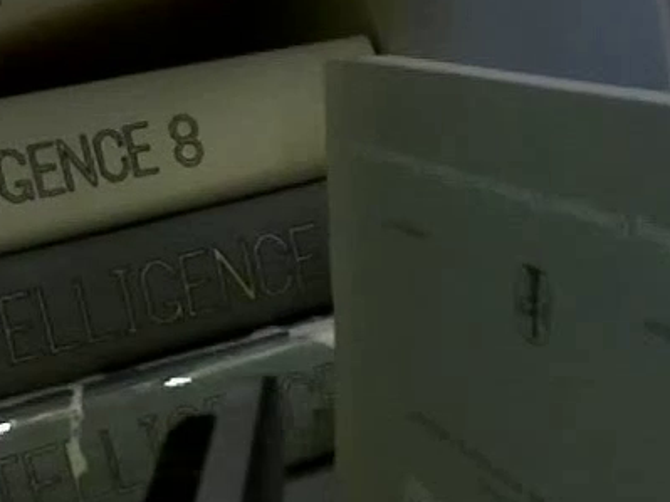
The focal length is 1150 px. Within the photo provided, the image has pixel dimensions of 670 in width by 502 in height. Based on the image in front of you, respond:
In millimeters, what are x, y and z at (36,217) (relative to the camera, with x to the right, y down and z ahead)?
(-83, -9, 322)

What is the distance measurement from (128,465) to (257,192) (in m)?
0.091

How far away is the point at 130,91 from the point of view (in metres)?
0.334

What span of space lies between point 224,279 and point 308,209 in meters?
0.034

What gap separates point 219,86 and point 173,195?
0.036 m

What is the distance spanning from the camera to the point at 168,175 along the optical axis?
1.101 ft

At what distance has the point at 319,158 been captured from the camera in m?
0.355

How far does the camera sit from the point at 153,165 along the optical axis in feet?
1.096

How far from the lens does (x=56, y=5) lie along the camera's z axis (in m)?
0.343

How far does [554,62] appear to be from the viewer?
276 mm

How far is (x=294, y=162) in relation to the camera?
0.351 m

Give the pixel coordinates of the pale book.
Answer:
(632, 350)

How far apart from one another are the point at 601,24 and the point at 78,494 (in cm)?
18.2

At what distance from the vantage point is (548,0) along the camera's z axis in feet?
0.903

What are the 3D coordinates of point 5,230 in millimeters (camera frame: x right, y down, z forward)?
(-90, -5, 318)
